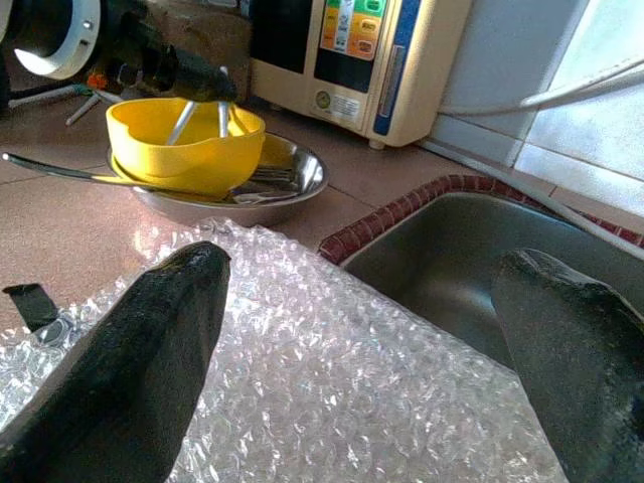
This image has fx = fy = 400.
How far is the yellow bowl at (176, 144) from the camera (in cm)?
24.8
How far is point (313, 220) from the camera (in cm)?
31.3
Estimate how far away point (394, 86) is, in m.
0.408
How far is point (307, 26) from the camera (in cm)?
43.8
